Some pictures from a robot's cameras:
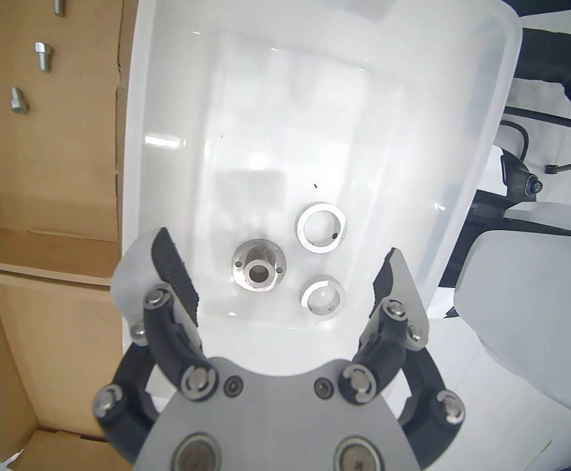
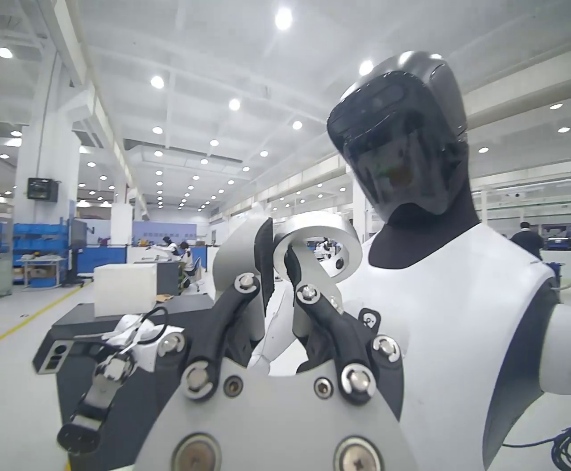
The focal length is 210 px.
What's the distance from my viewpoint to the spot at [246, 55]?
139.3 inches
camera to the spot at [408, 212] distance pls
12.4 inches
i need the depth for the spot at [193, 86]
164.6 inches
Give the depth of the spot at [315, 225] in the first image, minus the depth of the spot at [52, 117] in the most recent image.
-140.6 inches
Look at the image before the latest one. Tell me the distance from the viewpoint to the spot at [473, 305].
11.4 inches
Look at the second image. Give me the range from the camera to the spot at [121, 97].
175.3 inches
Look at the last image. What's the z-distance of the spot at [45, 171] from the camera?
156.3 inches
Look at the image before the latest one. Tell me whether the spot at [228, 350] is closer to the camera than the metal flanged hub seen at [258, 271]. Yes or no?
no
